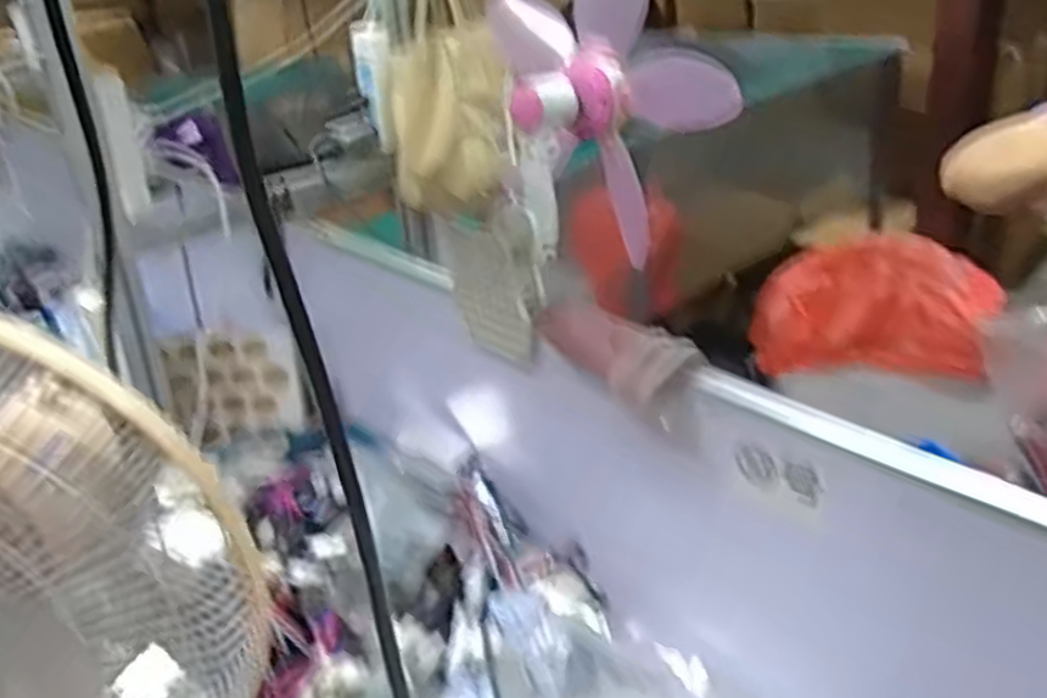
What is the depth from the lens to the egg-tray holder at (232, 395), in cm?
111.1
